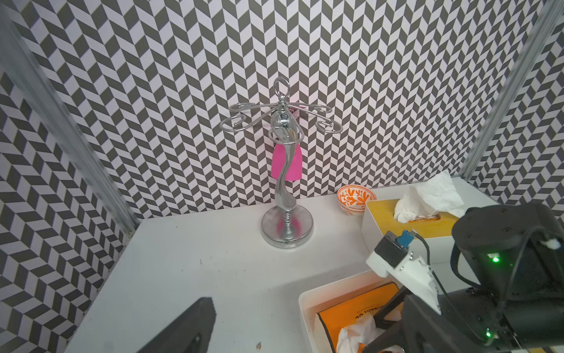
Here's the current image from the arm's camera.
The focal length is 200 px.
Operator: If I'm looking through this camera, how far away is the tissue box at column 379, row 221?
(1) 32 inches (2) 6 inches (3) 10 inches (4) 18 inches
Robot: 4
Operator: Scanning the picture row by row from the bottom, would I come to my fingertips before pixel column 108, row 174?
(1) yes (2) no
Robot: 1
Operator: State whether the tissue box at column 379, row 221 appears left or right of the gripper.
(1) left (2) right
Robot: 2
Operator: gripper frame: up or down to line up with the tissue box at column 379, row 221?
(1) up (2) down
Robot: 2
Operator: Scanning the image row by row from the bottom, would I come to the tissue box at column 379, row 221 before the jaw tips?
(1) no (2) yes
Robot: 1
